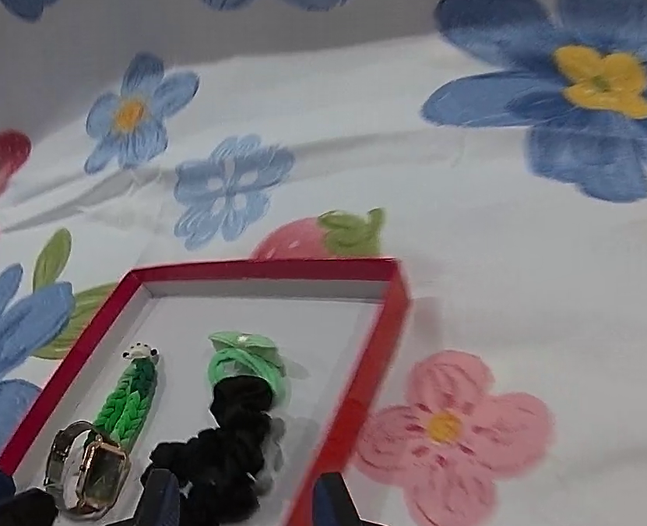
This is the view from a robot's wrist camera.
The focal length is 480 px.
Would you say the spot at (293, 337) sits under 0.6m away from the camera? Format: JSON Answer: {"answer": true}
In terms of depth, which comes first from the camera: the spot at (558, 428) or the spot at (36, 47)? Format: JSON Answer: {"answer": "spot at (558, 428)"}
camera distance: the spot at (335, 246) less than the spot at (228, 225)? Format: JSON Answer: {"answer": true}
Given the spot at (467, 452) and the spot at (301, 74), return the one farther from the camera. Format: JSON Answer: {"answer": "spot at (301, 74)"}
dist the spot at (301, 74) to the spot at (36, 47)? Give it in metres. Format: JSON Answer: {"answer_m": 0.303}
